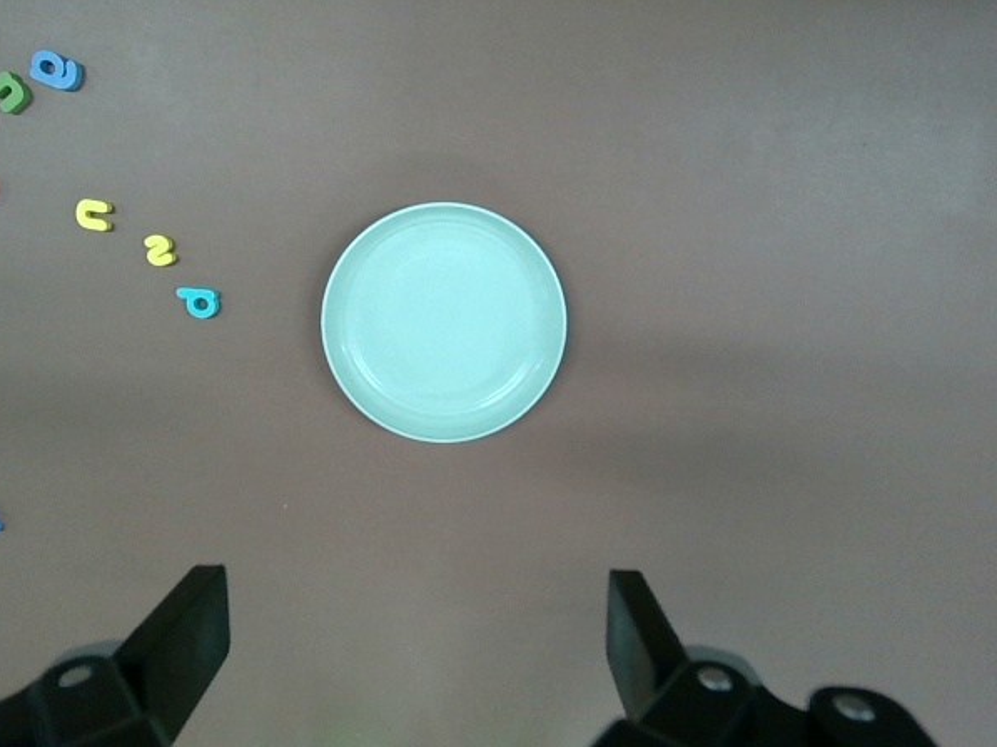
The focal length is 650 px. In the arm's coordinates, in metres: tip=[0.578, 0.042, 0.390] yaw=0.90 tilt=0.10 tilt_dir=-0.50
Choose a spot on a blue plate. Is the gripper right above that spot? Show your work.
Blue plate: pixel (446, 304)
Spot straight below the gripper: (441, 322)
Offset right in the image ≈ 0.005 m
Offset up in the image ≈ 0.015 m
Image right, in the arm's axes = (cos(yaw), sin(yaw)) = (cos(0.90), sin(0.90)) = (0.622, 0.783)
Image up, in the arm's axes = (-sin(yaw), cos(yaw)) = (-0.783, 0.622)
Move = offset right × image right + offset up × image up = 0.005 × (0.622, 0.783) + 0.015 × (-0.783, 0.622) = (-0.009, 0.013) m
Target = tip + move = (0.578, 0.042) + (-0.009, 0.013) = (0.569, 0.055) m
Distance to move = √((-0.009)² + 0.013²) = 0.016 m
Lined up (within 0.02 m)? 0.016 < 0.02, so yes
